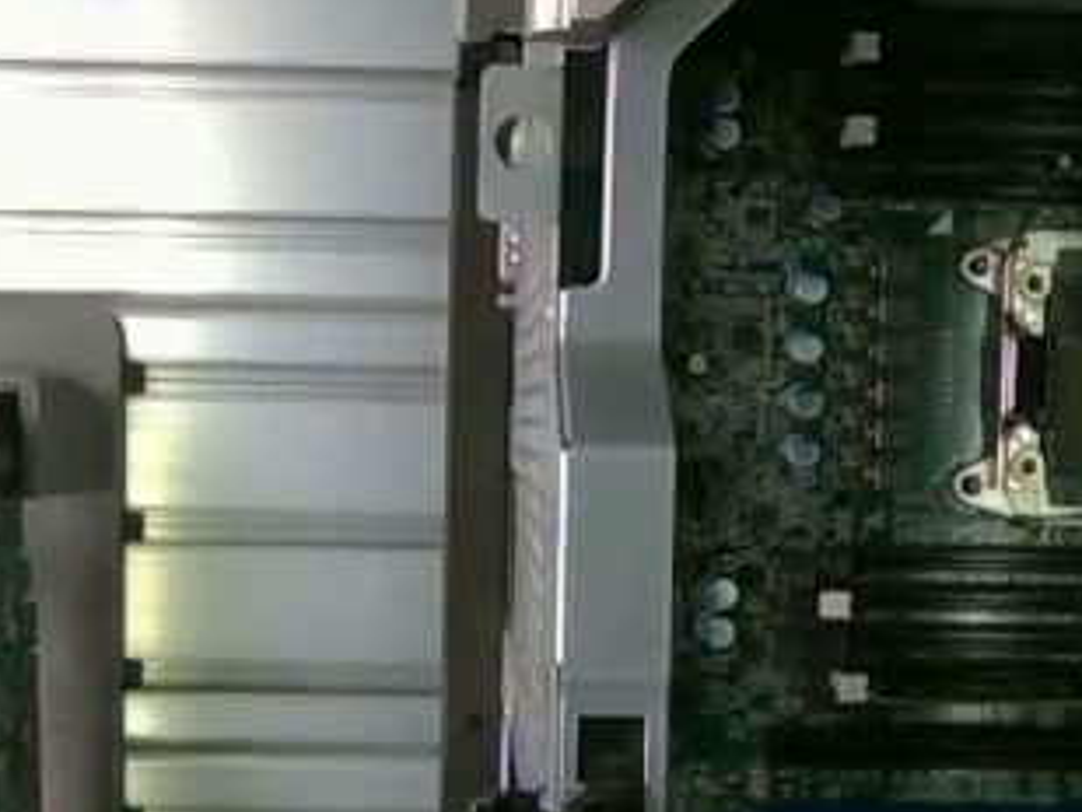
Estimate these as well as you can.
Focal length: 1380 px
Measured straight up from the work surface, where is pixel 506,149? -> Its height is 147 millimeters.
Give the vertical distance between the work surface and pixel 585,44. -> Its height is 150 millimeters.
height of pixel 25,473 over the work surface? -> Its height is 44 millimeters.
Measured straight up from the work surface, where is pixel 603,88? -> Its height is 149 millimeters.
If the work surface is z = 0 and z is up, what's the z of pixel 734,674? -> It's 16 millimeters up.
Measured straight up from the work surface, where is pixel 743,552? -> Its height is 15 millimeters.
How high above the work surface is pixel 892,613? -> Its height is 18 millimeters.
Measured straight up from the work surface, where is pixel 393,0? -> Its height is 0 millimeters.
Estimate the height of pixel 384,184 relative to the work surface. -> It's 0 millimeters up.
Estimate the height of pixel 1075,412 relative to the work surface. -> It's 15 millimeters up.
